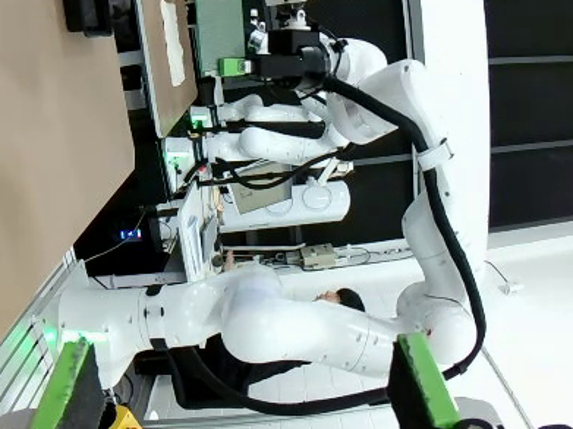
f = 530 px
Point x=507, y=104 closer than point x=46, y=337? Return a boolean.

False

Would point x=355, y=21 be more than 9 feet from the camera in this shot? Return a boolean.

True

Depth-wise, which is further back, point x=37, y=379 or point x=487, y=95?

Point x=487, y=95.

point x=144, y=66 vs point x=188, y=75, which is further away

Point x=188, y=75.

